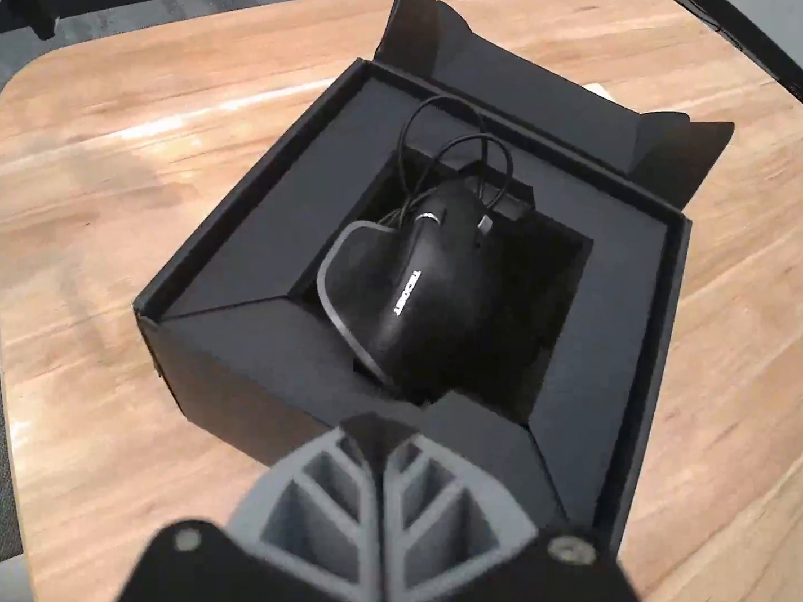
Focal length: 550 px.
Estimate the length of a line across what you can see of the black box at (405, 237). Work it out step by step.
Actual size ≈ 23.4 cm
Edge pixels: (231, 190), (674, 310)
Size in pixels = √((674 − 231)² + (310 − 190)²) = 459 px
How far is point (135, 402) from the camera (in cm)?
35.4
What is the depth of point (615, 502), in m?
0.220
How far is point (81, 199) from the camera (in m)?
0.431
